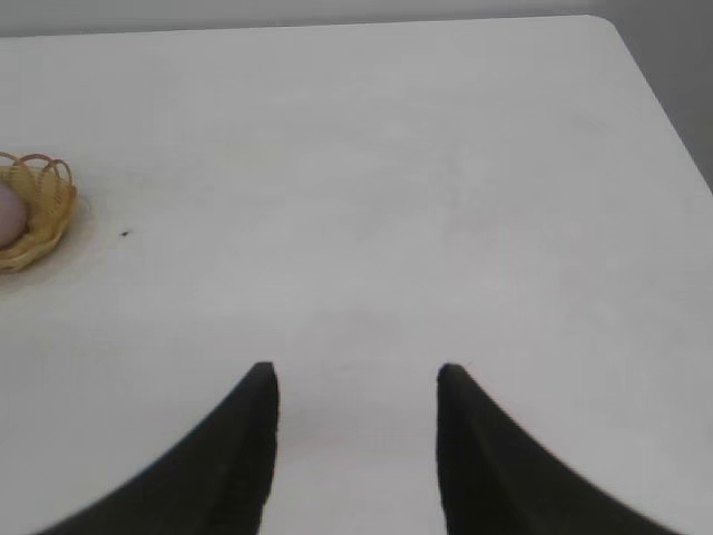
[request] What is the distance between the camera and the point at column 613, row 221?
[reply] Roughly 43.4 cm
[request] What is the distance between the camera and the point at column 574, row 56?
[reply] Roughly 57.9 cm
[request] What is the distance between the camera and the point at column 399, row 89?
[reply] Roughly 55.0 cm
[request] What is the distance between the camera and the point at column 437, row 229?
[reply] Roughly 43.3 cm
[request] What is the distance between the camera and the point at column 621, row 246?
[reply] Roughly 41.8 cm
